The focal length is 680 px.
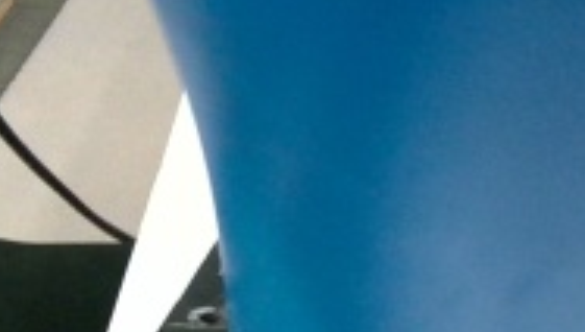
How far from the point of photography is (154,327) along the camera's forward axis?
0.229 meters

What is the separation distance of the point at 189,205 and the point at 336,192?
222 mm

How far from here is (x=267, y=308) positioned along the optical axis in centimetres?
6.1

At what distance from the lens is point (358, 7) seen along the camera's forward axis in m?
0.042

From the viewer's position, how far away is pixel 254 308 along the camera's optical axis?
62 millimetres

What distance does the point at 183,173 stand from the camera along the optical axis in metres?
0.280

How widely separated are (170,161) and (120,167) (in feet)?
3.352

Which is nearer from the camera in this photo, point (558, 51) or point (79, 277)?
point (558, 51)

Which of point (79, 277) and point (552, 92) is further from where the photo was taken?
point (79, 277)

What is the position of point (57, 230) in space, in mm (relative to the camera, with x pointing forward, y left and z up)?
(1181, 382, -109)

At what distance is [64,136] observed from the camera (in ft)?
4.426

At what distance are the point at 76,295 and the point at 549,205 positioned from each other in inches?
14.57

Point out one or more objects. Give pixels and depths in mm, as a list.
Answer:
- blue bottle (536, 161): 43 mm

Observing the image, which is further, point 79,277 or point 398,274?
point 79,277

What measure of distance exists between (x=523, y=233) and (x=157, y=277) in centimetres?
21.0

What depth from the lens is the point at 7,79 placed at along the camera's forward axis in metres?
1.492

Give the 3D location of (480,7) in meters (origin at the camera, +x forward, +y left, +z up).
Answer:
(0.039, -0.011, 0.009)

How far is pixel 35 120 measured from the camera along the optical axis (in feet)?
4.564
